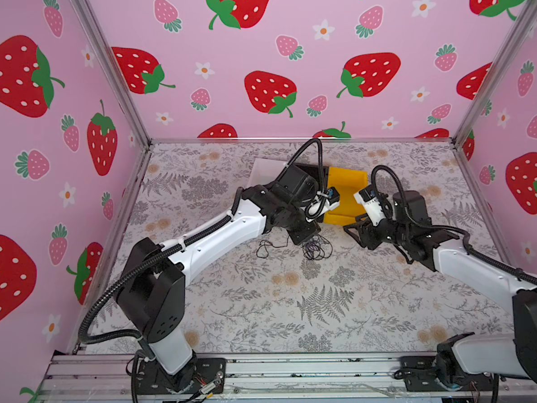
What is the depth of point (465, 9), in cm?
91.5
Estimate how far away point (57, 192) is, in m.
0.803
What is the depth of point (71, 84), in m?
0.822
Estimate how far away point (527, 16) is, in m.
0.890
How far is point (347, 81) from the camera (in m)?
1.082
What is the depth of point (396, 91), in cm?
110.8
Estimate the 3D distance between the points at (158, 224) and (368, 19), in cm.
86.8
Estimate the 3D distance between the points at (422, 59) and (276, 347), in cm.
92.9
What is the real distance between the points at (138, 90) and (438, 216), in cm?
105.6
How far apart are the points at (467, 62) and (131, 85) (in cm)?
108.3
